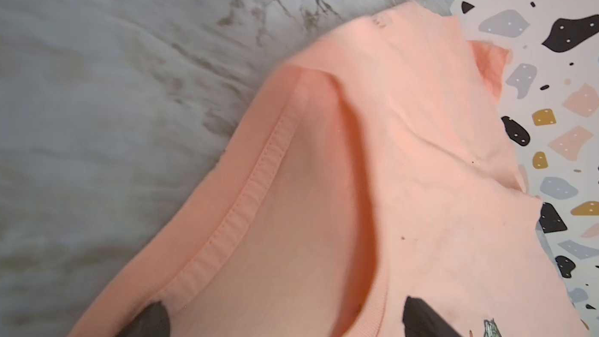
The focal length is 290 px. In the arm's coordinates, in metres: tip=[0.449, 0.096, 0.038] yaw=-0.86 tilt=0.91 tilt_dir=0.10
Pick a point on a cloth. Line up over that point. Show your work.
Cloth: at (410, 148)
Going straight down, the gripper lands at: (244, 307)
Gap right in the image ≈ 0.124 m
Gap up in the image ≈ 0.077 m
Image right, in the arm's axes = (cos(yaw), sin(yaw)) = (cos(-0.86), sin(-0.86)) = (0.652, -0.758)
Image up, in the arm's axes = (-sin(yaw), cos(yaw)) = (0.758, 0.652)
Move = gap right * image right + gap up * image up = 0.124 * (0.652, -0.758) + 0.077 * (0.758, 0.652) = (0.139, -0.044) m
New position = tip + move = (0.449, 0.096) + (0.139, -0.044) = (0.588, 0.052) m
Length of the move = sqrt(0.139^2 + (-0.044)^2) = 0.146 m
Already lined up (within 0.02 m)? 0.146 >= 0.02, so no
